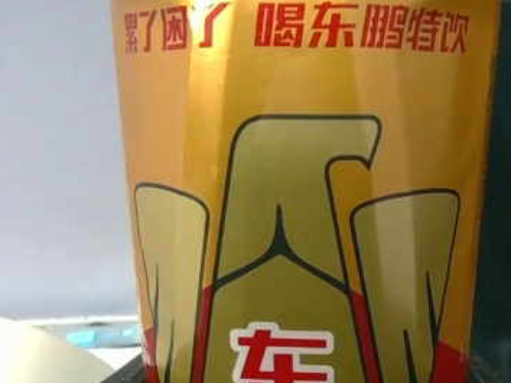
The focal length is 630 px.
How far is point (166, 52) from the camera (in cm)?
8.9
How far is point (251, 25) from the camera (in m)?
0.084
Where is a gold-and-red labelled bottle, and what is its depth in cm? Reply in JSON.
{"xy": [308, 38], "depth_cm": 8.5}
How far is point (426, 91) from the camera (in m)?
0.090
